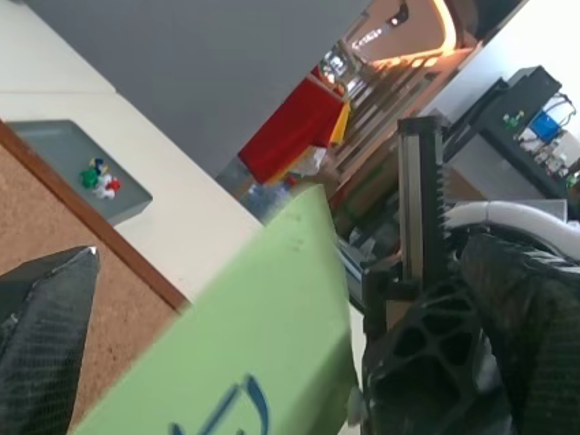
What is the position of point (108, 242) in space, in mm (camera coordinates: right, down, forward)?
(-104, 14, 299)

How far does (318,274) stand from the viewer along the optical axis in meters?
0.085

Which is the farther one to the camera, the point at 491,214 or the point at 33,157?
the point at 33,157

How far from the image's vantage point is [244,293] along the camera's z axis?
0.073 m

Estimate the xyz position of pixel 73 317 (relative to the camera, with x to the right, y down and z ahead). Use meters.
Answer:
(-0.035, 0.016, 0.084)

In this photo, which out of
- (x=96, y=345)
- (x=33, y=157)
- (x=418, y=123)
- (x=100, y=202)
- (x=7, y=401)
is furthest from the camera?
(x=100, y=202)

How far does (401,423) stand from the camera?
82mm

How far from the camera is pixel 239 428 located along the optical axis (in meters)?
0.068

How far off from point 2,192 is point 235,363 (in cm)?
23.8

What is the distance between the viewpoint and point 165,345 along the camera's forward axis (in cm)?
6.2

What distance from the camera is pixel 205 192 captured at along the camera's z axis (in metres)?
0.554

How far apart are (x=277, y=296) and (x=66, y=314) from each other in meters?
0.033

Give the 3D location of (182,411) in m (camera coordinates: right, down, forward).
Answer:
(-0.013, 0.023, 0.061)

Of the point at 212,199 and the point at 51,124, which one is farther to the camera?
the point at 212,199

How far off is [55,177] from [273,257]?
0.268 m

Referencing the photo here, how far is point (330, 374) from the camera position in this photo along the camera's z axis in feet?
0.274

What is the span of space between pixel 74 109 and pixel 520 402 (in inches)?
17.85

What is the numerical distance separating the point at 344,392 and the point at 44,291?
0.159 ft

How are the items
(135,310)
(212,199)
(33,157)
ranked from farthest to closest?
(212,199) > (33,157) > (135,310)

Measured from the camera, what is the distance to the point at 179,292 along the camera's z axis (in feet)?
1.022

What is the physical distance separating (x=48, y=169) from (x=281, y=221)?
0.269m

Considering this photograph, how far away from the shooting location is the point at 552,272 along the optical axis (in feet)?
0.258
